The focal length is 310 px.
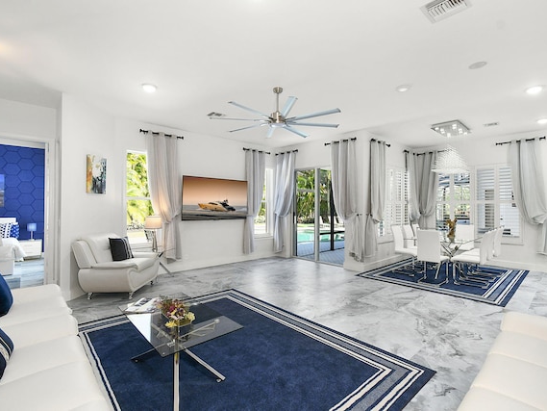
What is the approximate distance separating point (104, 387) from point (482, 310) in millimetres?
4062

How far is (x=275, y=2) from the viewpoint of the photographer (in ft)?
7.35

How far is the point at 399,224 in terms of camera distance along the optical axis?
702 centimetres

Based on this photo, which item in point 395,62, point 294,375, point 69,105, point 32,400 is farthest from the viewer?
point 69,105

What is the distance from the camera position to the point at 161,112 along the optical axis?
4.89 m

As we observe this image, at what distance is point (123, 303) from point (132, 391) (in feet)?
6.85

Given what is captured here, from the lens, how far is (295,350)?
2741mm

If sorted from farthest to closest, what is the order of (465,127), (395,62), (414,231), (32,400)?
(414,231) → (465,127) → (395,62) → (32,400)

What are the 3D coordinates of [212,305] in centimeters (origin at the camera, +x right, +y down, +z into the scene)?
(-78, 129, 399)

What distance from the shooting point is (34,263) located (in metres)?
6.91

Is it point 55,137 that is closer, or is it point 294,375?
point 294,375

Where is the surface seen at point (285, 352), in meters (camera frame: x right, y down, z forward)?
(0.11, 1.30, 2.71)

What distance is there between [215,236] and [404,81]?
4.60 metres

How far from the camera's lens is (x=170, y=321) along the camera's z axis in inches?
87.5

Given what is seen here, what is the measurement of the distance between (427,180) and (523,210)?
6.46ft

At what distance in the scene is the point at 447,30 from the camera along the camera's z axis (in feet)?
8.31

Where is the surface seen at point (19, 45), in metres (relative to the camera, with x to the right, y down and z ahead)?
(-2.38, -1.50, 2.94)

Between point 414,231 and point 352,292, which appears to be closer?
point 352,292

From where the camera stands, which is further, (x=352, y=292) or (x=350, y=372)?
(x=352, y=292)

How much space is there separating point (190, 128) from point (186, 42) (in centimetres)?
314

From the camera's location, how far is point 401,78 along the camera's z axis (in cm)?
351

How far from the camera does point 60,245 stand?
4310 millimetres

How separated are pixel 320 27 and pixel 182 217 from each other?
438 centimetres
